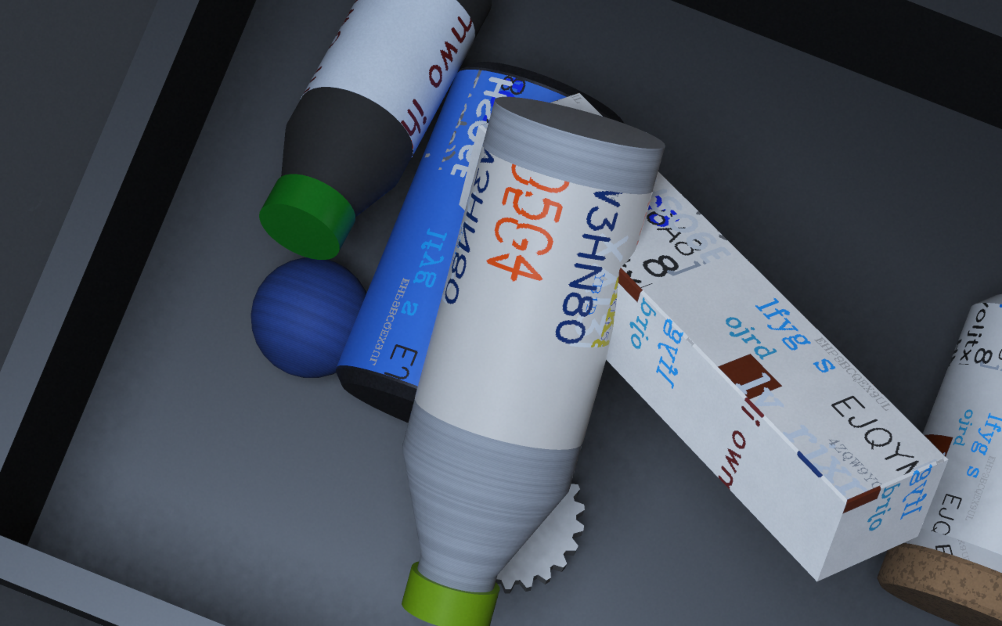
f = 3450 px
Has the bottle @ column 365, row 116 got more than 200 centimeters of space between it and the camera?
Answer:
nope
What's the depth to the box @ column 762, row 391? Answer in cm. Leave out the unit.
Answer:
106
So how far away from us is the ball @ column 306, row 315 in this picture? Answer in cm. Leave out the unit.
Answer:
120
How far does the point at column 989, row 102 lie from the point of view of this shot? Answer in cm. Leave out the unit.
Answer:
123
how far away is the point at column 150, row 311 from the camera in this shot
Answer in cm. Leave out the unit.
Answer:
124
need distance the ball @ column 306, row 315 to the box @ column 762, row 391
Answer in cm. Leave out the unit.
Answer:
20
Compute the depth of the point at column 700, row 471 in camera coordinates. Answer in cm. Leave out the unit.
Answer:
124
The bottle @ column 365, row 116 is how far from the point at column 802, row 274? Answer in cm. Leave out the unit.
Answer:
18
